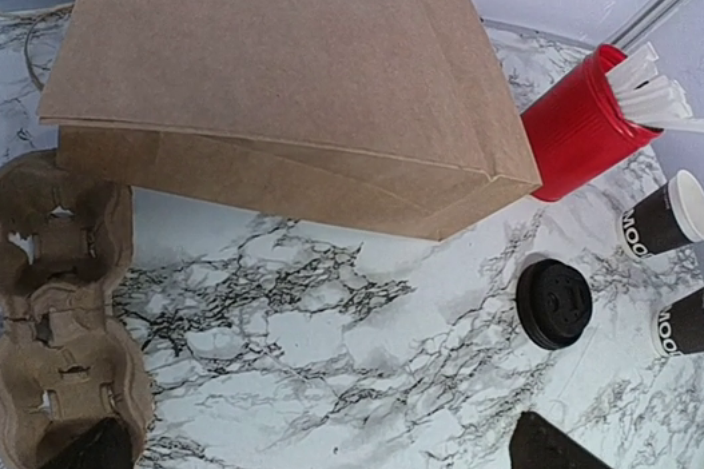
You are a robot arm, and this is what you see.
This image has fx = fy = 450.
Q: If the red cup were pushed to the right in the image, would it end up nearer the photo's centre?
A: no
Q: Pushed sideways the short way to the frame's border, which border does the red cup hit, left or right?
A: right
